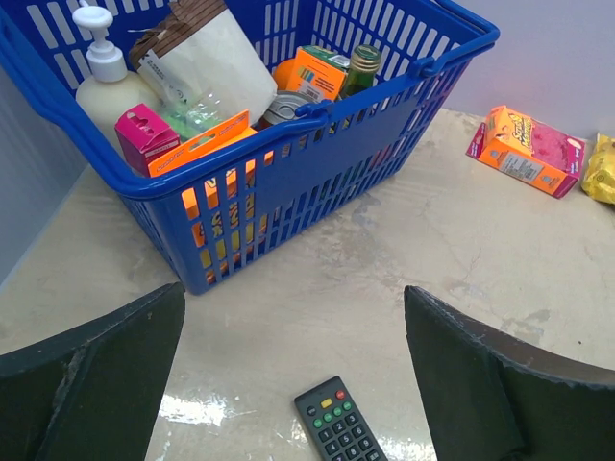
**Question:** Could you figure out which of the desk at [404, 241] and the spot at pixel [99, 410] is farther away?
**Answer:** I think the desk at [404, 241].

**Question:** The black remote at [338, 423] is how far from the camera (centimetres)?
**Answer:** I'd say 31.3 centimetres.

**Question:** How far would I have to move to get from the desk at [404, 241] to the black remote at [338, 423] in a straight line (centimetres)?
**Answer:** Roughly 22.7 centimetres.

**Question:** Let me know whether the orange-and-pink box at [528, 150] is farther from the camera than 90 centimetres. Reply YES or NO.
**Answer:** NO

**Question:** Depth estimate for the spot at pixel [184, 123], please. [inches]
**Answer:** 12.8 inches, roughly.

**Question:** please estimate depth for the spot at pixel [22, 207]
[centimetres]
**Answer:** Approximately 38.9 centimetres.

